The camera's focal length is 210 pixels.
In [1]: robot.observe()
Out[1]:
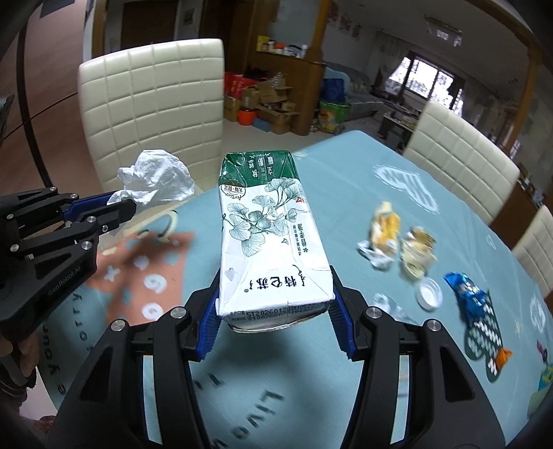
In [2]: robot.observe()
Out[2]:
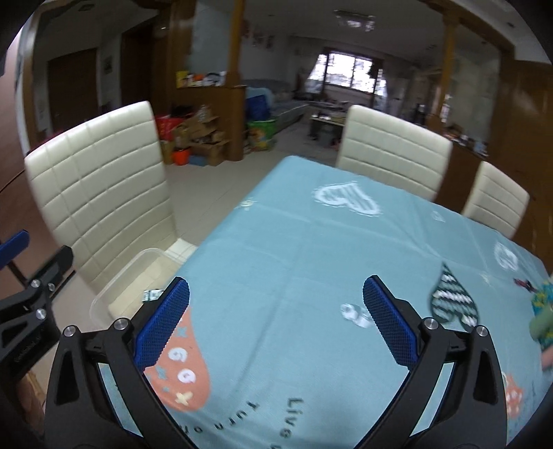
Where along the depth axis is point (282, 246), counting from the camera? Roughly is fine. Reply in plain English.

As far as I can tell, point (282, 246) is 14 inches from the camera.

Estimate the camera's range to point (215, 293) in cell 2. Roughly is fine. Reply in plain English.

The camera is separated from point (215, 293) in cell 2 by 11 inches.

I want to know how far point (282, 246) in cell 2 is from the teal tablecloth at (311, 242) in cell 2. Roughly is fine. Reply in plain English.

The Euclidean distance from point (282, 246) in cell 2 to the teal tablecloth at (311, 242) in cell 2 measures 2 inches.

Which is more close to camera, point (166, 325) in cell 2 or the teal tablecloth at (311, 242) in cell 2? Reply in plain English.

Checking point (166, 325) in cell 2 against the teal tablecloth at (311, 242) in cell 2, the one with less depth is point (166, 325) in cell 2.

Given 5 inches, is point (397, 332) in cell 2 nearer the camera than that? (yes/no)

Yes

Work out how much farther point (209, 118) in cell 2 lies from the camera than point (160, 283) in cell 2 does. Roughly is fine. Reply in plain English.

Subtracting the depth of point (160, 283) in cell 2 from that of point (209, 118) in cell 2 gives 55 inches.

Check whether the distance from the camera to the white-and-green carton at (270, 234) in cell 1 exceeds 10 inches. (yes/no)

No

